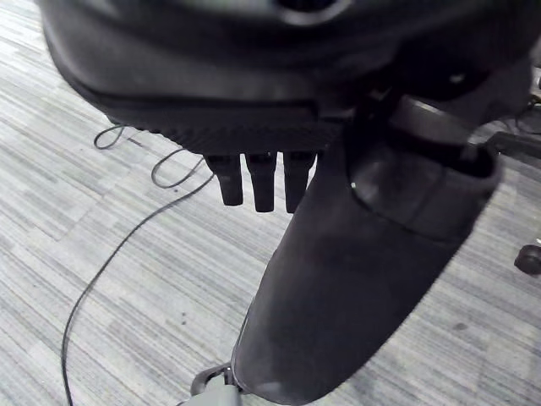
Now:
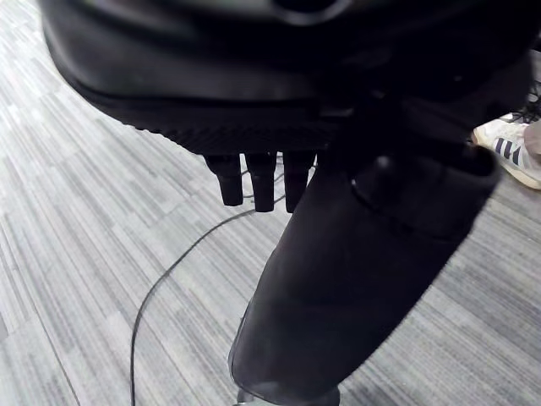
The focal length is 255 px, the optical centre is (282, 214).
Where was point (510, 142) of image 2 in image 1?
hidden
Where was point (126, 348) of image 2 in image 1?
[57, 378]
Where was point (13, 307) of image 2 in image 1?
out of view
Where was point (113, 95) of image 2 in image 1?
on the gripper
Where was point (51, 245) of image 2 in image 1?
out of view
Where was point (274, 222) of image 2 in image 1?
[203, 208]
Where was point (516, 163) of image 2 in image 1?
hidden
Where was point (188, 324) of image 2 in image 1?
[125, 334]
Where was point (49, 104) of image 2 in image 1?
out of view
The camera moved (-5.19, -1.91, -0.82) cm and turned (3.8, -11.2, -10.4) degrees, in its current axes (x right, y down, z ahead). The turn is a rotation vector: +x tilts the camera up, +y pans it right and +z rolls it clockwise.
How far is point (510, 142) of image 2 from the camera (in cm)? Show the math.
Same point in image 1: hidden, so can't triangulate
Depth ≈ 71.7 cm
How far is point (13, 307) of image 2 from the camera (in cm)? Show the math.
Same point in image 1: out of view, so can't triangulate
Depth ≈ 68.9 cm
